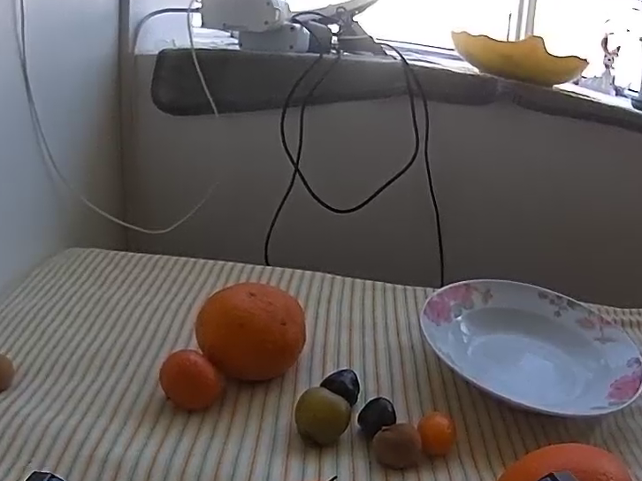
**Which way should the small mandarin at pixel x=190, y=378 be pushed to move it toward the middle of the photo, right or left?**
Right

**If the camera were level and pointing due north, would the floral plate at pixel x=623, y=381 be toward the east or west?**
East

